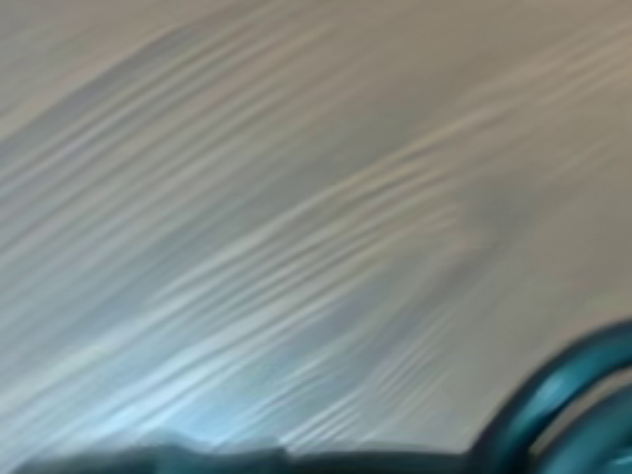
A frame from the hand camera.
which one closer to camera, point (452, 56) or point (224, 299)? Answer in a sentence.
Pretty sure it's point (224, 299).

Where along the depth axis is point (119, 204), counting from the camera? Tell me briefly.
16.1 inches or so.

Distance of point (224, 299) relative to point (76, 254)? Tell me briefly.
About 2.7 inches apart.

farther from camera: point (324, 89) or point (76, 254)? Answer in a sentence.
Point (324, 89) lies farther out.

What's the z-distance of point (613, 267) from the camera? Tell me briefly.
Roughly 16.9 inches from the viewpoint.

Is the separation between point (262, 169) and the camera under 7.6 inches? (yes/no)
No.

